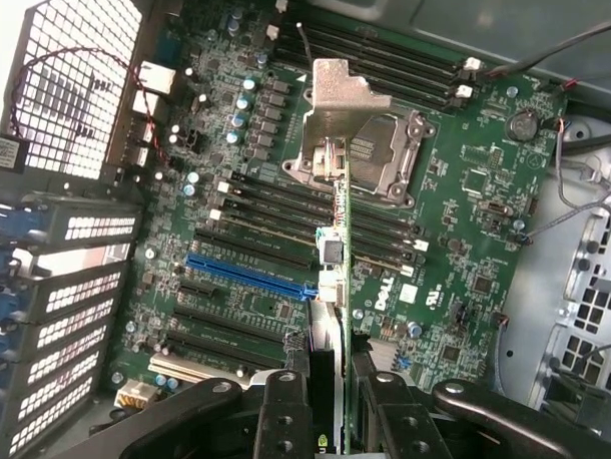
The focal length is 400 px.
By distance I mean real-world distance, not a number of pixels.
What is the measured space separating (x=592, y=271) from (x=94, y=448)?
0.36 meters

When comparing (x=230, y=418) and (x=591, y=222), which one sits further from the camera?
(x=591, y=222)

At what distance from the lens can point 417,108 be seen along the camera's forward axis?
0.30m

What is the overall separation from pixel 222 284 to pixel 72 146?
0.14 m

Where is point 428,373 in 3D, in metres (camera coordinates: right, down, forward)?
(0.095, 0.112, 0.304)

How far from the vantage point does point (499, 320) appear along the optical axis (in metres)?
0.29

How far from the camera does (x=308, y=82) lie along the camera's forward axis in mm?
296

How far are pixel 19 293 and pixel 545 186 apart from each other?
355mm

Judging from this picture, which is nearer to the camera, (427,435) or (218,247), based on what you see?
(427,435)

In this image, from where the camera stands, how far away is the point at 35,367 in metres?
0.21

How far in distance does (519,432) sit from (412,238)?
0.707ft

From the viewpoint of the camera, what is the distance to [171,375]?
0.29m

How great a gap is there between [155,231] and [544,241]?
31.0 cm

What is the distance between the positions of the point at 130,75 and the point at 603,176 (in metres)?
0.36

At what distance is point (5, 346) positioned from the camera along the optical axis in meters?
0.19

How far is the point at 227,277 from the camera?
293 mm

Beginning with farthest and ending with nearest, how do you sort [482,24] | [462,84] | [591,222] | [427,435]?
[591,222]
[462,84]
[482,24]
[427,435]

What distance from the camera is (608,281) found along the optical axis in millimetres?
227

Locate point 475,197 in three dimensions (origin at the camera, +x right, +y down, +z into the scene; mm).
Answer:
(130, -24, 300)

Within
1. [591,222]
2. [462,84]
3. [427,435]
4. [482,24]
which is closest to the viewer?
[427,435]

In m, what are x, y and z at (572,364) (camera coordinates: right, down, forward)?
(0.208, 0.105, 0.302)

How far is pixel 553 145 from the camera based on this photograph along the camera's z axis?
30.0cm

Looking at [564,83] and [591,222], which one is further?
[591,222]
